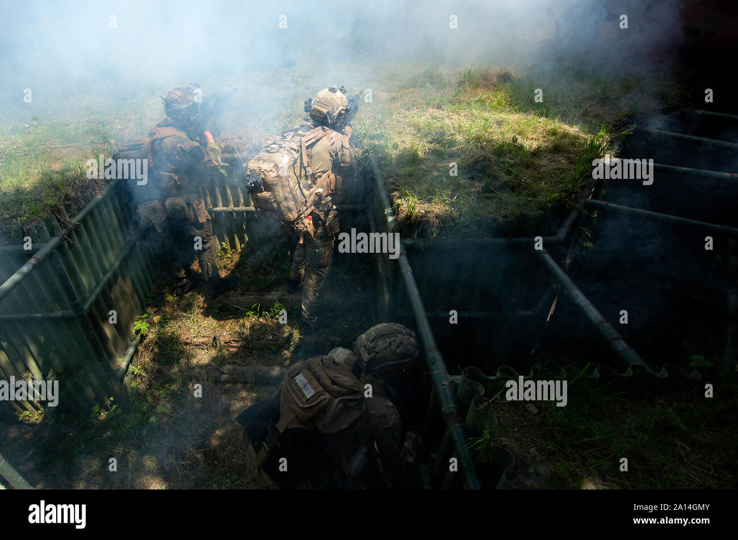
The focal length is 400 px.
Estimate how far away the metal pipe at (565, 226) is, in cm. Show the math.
Endpoints: (578, 208), (557, 240)
Real size ≈ 37.7 cm
Size in the image = √((578 − 557)² + (240 − 208)²) = 38 px
Depth = focal length × real size ÷ size in the image = 400 × 37.7 ÷ 38 = 396.8 cm
